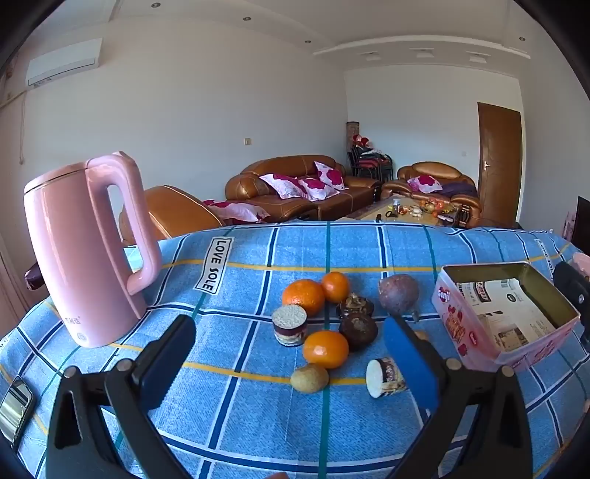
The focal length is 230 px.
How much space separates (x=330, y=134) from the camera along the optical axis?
356.6 centimetres

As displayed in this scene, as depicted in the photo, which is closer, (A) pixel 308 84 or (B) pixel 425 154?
(A) pixel 308 84

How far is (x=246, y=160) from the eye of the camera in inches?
99.45

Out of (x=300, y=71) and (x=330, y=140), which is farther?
(x=330, y=140)

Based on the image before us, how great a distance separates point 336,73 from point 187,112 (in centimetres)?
320.7

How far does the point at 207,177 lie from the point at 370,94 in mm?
3548

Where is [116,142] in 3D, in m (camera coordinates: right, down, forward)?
(-1.528, -0.977, 1.395)

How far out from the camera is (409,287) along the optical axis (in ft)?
0.710

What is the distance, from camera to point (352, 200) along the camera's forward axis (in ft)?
8.457

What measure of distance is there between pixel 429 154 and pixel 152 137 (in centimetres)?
412.1

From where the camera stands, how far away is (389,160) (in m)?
3.550

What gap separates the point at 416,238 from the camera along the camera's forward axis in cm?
30.0

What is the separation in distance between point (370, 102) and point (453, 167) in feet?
6.579

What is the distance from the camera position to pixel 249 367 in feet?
0.607

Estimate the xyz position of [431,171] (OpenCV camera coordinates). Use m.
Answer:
(2.325, -1.312, 2.949)

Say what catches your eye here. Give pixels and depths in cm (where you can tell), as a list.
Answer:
- clustered fruits (326, 348): 17.5 cm
- counter (236, 424): 13.2 cm
- pink kettle (85, 251)

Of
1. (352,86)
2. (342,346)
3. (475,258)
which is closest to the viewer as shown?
(342,346)

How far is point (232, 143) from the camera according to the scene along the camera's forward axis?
231.6cm
